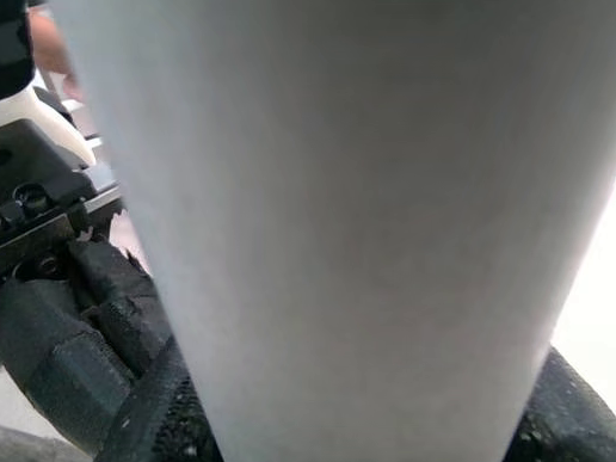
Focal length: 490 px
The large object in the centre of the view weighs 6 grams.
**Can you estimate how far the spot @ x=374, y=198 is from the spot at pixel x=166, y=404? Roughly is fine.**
4cm

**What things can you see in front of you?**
I can see a large, smooth grey tapered object, black creased cloth, some dark mechanical-looking parts and a bit of what looks like skin at the upper left.

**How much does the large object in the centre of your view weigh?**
6 grams

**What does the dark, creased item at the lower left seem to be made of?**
Some kind of fabric

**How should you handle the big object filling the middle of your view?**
Close on it slowly and with light force, as it's very near the camera and may be easy to crush.

